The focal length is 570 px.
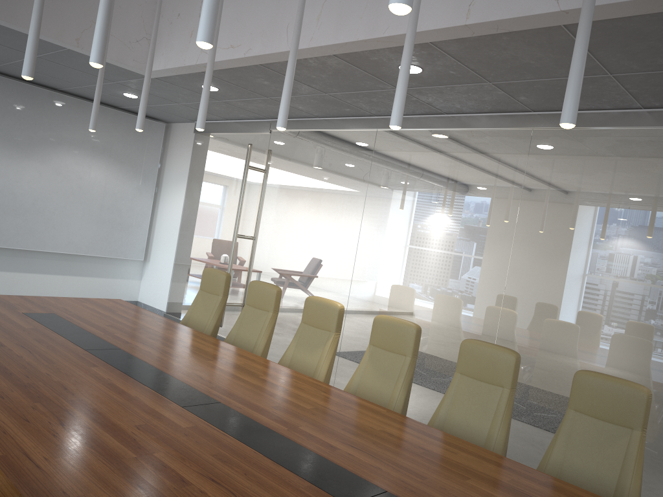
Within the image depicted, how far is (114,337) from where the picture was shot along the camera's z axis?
14.6 feet

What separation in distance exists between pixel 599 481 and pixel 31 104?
8775mm

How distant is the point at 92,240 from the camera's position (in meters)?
9.57

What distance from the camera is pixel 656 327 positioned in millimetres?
4815

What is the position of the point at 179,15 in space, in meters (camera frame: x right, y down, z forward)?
(-1.68, -2.56, 6.32)

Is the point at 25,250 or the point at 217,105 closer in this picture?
the point at 217,105

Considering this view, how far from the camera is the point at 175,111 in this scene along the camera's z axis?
9.12 m

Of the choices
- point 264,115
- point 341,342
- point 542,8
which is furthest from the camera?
point 264,115

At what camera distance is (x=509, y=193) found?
5.82 m

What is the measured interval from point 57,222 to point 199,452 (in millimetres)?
7670

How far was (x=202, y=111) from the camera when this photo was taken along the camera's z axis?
15.3 feet

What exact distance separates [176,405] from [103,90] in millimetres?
6577

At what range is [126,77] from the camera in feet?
23.9

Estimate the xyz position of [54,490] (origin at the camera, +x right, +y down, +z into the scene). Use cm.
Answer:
(-98, 86, 203)

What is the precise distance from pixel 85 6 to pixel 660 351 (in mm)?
6505

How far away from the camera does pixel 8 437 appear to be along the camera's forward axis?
2.39 m

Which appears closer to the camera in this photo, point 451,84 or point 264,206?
point 451,84

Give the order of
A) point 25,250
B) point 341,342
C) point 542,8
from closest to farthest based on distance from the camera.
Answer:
point 542,8 → point 341,342 → point 25,250

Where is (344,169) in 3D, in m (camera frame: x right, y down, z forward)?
(0.17, -1.01, 7.37)

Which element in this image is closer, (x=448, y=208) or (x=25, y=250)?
(x=448, y=208)

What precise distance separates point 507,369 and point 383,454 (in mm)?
1288

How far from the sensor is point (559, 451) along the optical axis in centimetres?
345

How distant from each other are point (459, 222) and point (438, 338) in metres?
1.27
